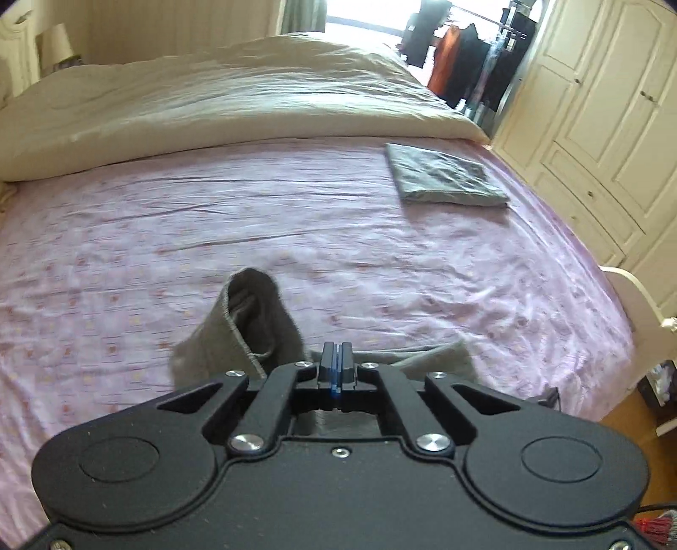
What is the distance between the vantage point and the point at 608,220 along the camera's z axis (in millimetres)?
1323

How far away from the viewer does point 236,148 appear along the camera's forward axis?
708mm

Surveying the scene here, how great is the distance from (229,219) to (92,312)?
29.4cm

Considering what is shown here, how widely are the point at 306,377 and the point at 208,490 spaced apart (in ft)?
0.205

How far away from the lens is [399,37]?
6.869 ft

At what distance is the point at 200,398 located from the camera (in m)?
0.082

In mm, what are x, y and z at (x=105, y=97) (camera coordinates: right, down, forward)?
(-807, -616, 719)

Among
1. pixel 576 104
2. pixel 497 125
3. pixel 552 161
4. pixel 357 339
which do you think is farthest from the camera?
pixel 497 125

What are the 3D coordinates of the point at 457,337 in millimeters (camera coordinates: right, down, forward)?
(179, 93, 461)

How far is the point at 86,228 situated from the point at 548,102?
242.4cm

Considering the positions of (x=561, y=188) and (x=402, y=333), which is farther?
(x=561, y=188)

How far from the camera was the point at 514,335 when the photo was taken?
0.482m

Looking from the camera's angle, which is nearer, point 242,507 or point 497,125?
point 242,507

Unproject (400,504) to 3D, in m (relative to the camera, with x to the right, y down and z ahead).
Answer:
(0.010, 0.040, 0.044)

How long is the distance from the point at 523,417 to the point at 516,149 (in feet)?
8.076

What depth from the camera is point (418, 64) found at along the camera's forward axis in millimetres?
2028

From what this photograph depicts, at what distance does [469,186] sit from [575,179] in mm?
1439

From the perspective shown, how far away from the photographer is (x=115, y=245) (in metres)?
0.455

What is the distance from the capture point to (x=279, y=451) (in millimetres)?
58

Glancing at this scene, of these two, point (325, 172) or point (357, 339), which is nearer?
point (357, 339)

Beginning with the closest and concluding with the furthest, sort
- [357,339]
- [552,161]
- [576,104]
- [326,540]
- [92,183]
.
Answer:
[326,540], [357,339], [92,183], [576,104], [552,161]

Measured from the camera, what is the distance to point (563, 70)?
131.7cm

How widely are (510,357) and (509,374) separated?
0.107 feet
